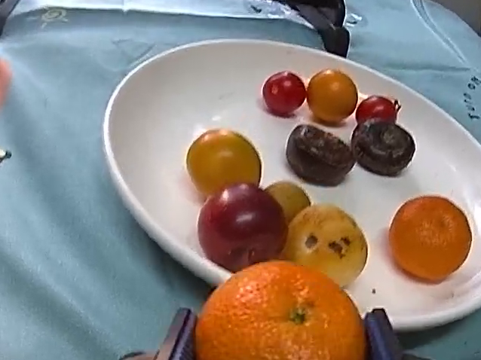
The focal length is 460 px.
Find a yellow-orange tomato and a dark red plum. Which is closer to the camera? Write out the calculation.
Yellow-orange tomato: at (225, 162), depth ≈ 22.6 cm
Dark red plum: at (242, 226), depth ≈ 19.5 cm
Depths: 19.5 < 22.6
Answer: dark red plum
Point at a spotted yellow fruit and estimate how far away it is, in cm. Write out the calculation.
Position in the image: (326, 243)
Edges: (290, 222), (366, 260)
Apparent size = √((366 - 290)² + (260 - 222)²) = 85 px
Physical size ≈ 3.8 cm
Depth = focal length · physical size / apparent size = 460 · 3.8 / 85 = 20.6 cm
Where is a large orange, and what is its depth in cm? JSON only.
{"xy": [280, 346], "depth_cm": 10.0}
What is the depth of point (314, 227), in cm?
20.4
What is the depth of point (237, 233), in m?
0.20
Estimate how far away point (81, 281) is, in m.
0.19
